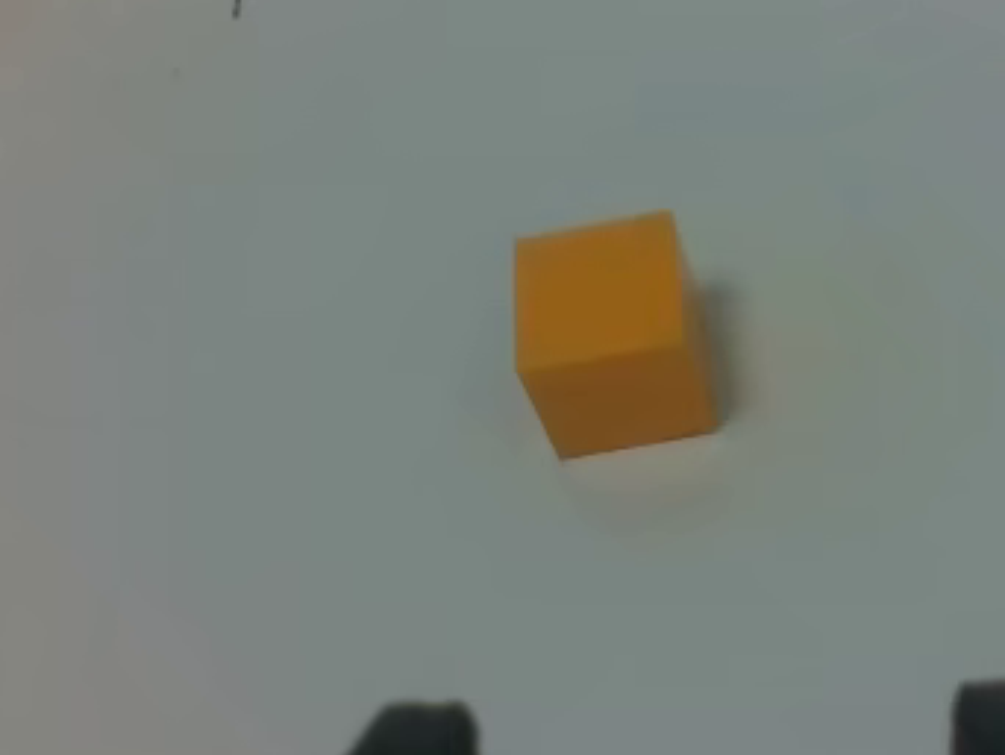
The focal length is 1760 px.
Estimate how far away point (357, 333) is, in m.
0.480
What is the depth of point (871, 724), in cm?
37.9
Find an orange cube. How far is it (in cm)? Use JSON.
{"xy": [612, 342], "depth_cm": 40.8}
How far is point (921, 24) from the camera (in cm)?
49.9
